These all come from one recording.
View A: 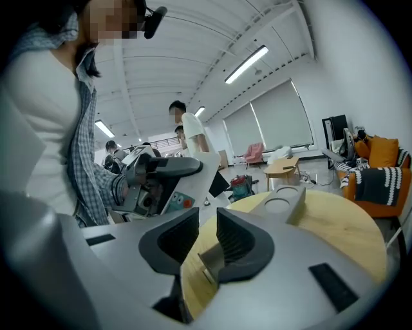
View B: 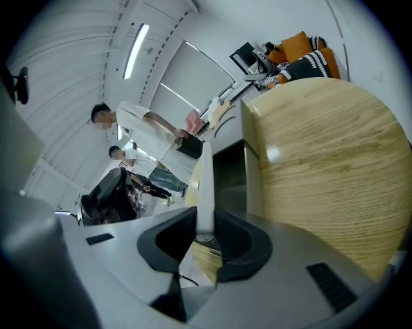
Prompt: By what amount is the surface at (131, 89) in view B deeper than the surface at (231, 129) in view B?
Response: 1.97 metres more distance.

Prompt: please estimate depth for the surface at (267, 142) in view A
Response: Somewhere near 3.38 metres.

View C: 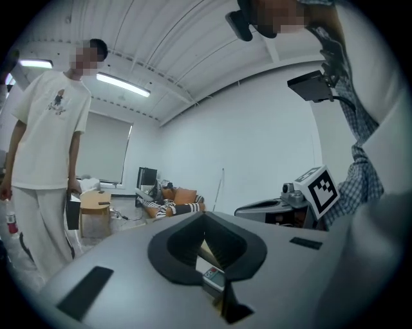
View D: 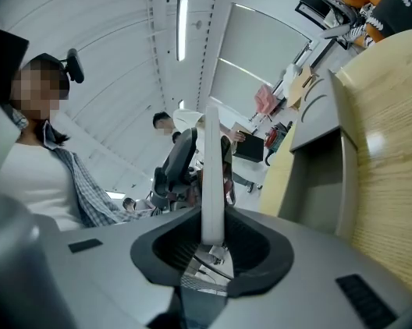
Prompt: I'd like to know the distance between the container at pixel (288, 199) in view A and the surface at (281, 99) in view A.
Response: Approximately 3.75 metres.

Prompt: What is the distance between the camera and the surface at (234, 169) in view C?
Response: Approximately 1.36 metres.

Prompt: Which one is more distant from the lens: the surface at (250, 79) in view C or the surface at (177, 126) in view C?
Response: The surface at (177, 126) in view C is the farther one.

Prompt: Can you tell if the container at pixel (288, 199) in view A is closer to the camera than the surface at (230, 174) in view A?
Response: yep

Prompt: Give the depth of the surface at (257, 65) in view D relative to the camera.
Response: It's roughly 2.57 metres from the lens.

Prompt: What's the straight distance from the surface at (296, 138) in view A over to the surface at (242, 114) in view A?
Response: About 2.30 metres apart.

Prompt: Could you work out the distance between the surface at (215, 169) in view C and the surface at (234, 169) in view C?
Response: Roughly 0.34 metres.

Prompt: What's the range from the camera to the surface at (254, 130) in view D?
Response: 4.45 metres from the camera.

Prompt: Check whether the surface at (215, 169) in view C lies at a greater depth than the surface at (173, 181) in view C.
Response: nope

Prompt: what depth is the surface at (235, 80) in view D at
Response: Roughly 3.31 metres.

